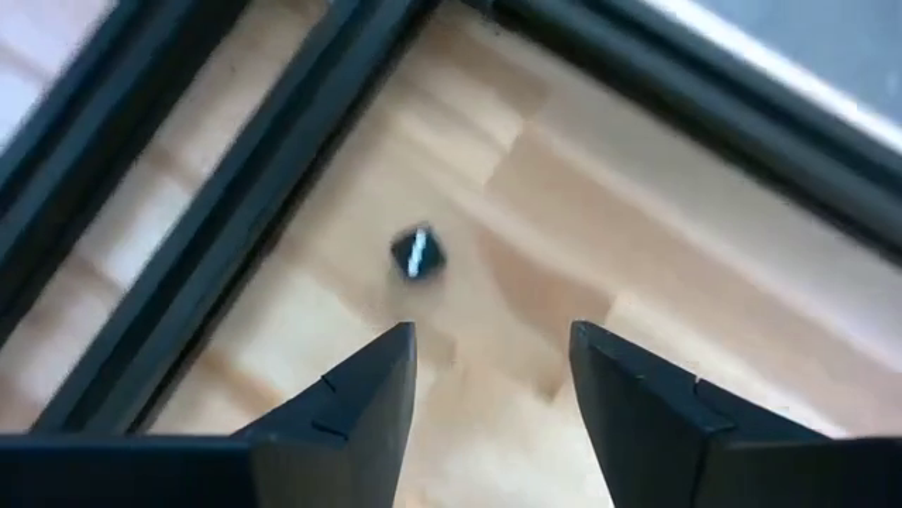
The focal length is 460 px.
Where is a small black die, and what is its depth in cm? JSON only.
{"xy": [417, 254], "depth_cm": 13.3}
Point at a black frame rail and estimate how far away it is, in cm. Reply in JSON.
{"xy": [86, 133], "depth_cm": 13.3}
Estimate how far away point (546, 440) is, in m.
0.141
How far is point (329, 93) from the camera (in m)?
0.133
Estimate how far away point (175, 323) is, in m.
0.127
